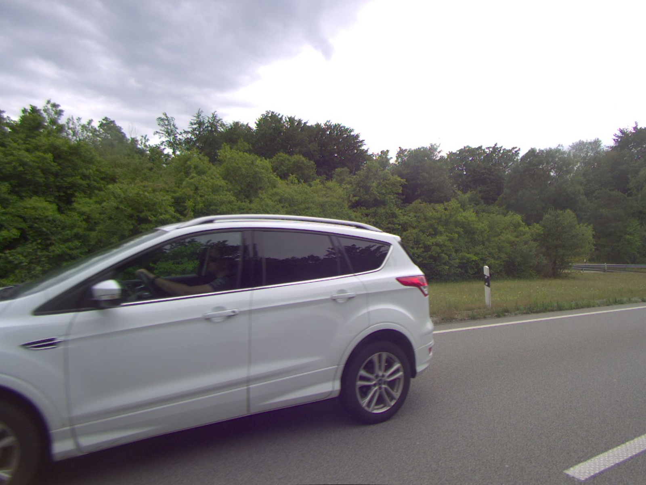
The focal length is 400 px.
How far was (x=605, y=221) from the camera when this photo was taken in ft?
150

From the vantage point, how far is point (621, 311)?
9207mm

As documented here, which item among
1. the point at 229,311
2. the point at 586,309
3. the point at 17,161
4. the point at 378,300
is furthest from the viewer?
the point at 17,161

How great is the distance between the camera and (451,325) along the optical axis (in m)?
3.75

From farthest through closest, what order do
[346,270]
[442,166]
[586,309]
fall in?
[442,166] > [586,309] > [346,270]

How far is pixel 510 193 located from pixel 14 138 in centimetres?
5523

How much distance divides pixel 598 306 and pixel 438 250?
8.62m

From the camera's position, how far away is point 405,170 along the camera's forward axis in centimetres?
6232

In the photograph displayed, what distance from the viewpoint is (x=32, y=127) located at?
53.4ft

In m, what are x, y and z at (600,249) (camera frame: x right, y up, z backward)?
(32.88, -0.74, -45.33)

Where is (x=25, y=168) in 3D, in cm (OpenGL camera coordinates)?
(-1011, 242, -1416)

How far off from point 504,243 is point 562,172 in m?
35.6

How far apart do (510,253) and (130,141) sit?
77.8 feet

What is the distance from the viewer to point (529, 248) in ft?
88.5

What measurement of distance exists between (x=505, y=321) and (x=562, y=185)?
5668 cm

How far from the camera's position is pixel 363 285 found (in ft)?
10.9

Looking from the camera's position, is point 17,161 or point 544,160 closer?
point 17,161

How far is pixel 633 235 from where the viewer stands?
44750 mm

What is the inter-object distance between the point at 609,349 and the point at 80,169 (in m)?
17.3

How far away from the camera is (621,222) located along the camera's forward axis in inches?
1791

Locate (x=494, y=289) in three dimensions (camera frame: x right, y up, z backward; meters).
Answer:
(1.83, -0.48, -4.13)

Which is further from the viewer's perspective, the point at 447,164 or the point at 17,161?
the point at 447,164

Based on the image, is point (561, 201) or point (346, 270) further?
point (561, 201)
